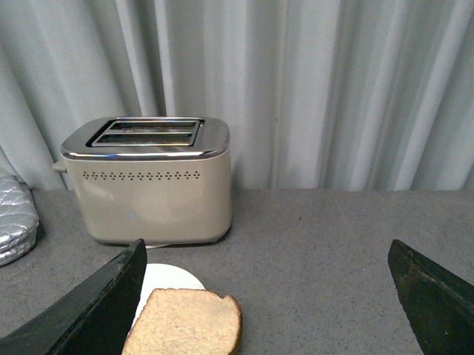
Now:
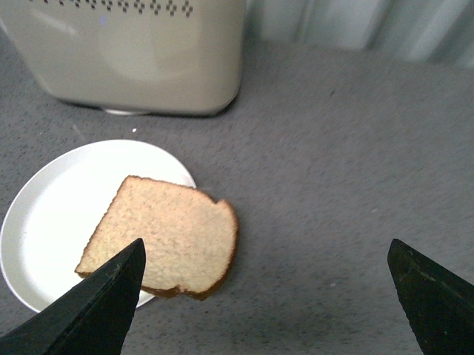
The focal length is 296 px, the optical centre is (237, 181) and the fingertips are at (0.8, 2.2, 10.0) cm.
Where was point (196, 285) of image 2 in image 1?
out of view
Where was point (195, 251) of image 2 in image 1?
[210, 334]
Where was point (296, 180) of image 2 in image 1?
[282, 281]
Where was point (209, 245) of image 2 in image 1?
[220, 329]
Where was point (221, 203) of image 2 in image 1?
[226, 297]
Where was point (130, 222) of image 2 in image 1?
[158, 321]
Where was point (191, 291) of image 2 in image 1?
out of view
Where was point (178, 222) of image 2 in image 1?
[195, 316]
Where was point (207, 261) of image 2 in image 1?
[220, 340]
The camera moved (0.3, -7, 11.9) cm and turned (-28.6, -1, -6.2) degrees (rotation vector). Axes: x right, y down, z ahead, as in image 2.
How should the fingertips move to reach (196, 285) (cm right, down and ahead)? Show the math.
In image 1: out of view, so can't triangulate
Depth by eye ≈ 23.8 cm
Right of the camera = (x - centre x) · depth / focal length = (196 - 237) · 23.8 / 296 = -3.3 cm
Down from the camera = (y - centre y) · depth / focal length = (285 - 181) · 23.8 / 296 = 8.4 cm
From the fingertips = (right, down, depth) - fingertips = (-3.3, 8.4, 23.8) - (0.8, 2.2, 10.0) = (-4.1, 6.2, 13.8) cm
Would the fingertips close on that exact spot? no
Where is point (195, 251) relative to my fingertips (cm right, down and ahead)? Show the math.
In image 1: (210, 334)
Lens distortion: small
Without the rotation = (210, 334) rotated by (28.6, 1, 6.2) degrees = (211, 172)
Disparity in y = 172 - 251 = -79 px
Pixels from centre = 172 - 181 = -9 px
Depth = (focal length · move down - pixels from centre · move ahead) / disparity = (296 · (-7) - (-9) · 11.9) / (-79) = (-2072 - (-107.1)) / (-79) = -1964.9 / (-79) = 24.9 cm
Right of the camera = (x - centre x) · depth / focal length = (195 - 237) · 24.9 / 296 = -3.5 cm
Down from the camera = (y - centre y) · depth / focal length = (251 - 181) · 24.9 / 296 = 5.9 cm
From the fingertips = (right, down, depth) - fingertips = (-3.5, 5.9, 24.9) - (0.8, 2.2, 10.0) = (-4.3, 3.7, 14.9) cm
Would the fingertips close on that exact spot? no
